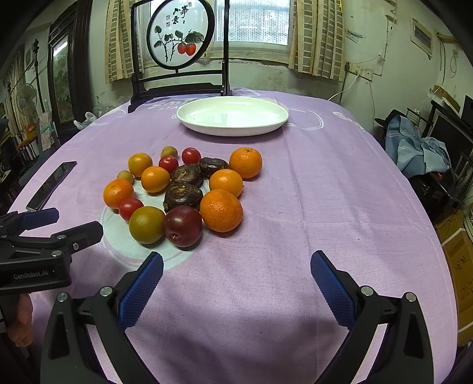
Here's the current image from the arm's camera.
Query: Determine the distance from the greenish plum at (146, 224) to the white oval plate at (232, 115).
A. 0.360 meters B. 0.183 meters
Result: A.
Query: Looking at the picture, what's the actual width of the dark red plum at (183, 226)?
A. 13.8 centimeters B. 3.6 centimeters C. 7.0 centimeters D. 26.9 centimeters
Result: B.
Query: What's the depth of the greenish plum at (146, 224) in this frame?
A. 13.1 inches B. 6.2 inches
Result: B.
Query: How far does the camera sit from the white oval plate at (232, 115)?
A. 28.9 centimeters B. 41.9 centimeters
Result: B.
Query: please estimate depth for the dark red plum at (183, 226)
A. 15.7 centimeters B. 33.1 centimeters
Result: A.
